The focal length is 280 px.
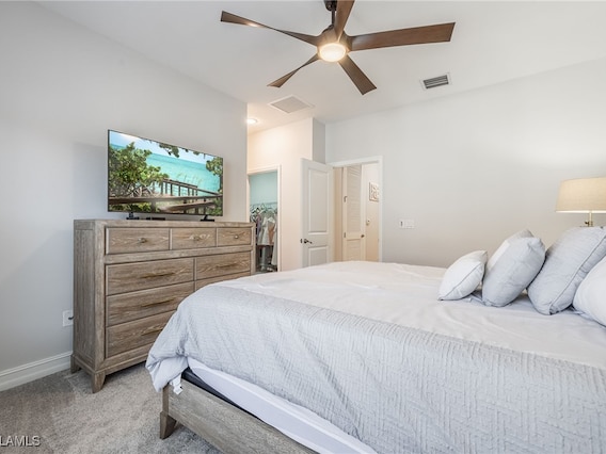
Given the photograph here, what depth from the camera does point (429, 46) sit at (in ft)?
7.89

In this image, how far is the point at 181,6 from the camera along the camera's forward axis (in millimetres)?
2064

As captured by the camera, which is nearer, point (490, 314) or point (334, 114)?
point (490, 314)

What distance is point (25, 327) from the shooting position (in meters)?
1.99

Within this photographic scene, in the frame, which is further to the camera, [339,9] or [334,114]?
[334,114]

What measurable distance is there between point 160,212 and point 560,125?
151 inches

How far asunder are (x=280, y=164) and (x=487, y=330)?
3858 millimetres

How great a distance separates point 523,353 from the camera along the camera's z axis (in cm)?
71

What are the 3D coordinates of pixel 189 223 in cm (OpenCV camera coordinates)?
(-92, -3, 234)

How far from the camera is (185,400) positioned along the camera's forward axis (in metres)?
1.31

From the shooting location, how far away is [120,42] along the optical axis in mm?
2471

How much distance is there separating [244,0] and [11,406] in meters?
2.95

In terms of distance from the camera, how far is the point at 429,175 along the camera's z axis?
11.3ft

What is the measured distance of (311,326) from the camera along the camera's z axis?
0.96m

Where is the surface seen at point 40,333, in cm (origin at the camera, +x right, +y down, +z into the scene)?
(-185, 75, 205)

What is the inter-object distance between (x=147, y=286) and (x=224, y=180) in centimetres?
165

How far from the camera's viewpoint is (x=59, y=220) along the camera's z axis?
2143mm

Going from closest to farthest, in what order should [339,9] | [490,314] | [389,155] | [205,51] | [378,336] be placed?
1. [378,336]
2. [490,314]
3. [339,9]
4. [205,51]
5. [389,155]

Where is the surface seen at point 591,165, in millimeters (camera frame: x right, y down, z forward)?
(2686, -571, 2594)

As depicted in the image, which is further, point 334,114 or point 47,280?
point 334,114

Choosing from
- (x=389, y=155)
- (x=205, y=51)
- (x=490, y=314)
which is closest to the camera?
(x=490, y=314)

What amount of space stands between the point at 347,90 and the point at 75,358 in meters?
3.50

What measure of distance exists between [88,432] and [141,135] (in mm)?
2241
